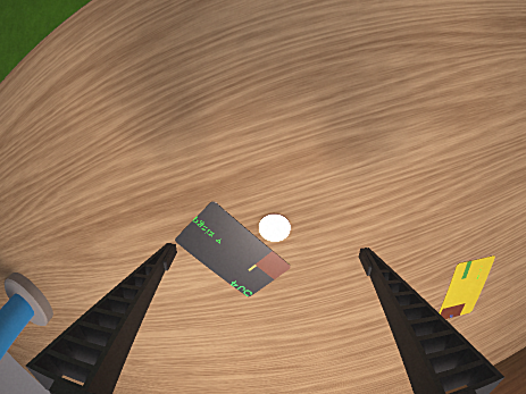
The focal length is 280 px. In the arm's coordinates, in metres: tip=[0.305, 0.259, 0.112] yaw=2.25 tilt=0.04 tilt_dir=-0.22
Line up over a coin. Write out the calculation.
Coin: pixel (274, 227)
Going straight down, the gripper lands at: (271, 203)
Offset right in the image: about 0.003 m
Offset up in the image: about -0.019 m
Image right, in the arm's axes = (cos(yaw), sin(yaw)) = (cos(2.25), sin(2.25)) = (-0.628, 0.778)
Image up, in the arm's axes = (-sin(yaw), cos(yaw)) = (-0.778, -0.628)
Move = offset right * image right + offset up * image up = 0.003 * (-0.628, 0.778) + (-0.019) * (-0.778, -0.628) = (0.013, 0.014) m
New position = tip + move = (0.305, 0.259) + (0.013, 0.014) = (0.318, 0.273) m
Length of the move = sqrt(0.013^2 + 0.014^2) = 0.019 m
Lined up before moving (within 0.02 m)? 0.019 < 0.02, so yes
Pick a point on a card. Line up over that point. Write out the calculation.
Card: pixel (231, 250)
Going straight down, the gripper lands at: (271, 203)
Offset right in the image: about -0.032 m
Offset up in the image: about -0.042 m
Image right, in the arm's axes = (cos(yaw), sin(yaw)) = (cos(2.25), sin(2.25)) = (-0.628, 0.778)
Image up, in the arm's axes = (-sin(yaw), cos(yaw)) = (-0.778, -0.628)
Move = offset right * image right + offset up * image up = -0.032 * (-0.628, 0.778) + (-0.042) * (-0.778, -0.628) = (0.053, 0.001) m
New position = tip + move = (0.305, 0.259) + (0.053, 0.001) = (0.358, 0.260) m
Length of the move = sqrt(0.053^2 + 0.001^2) = 0.053 m
Lined up before moving (within 0.02 m)? 0.053 >= 0.02, so no
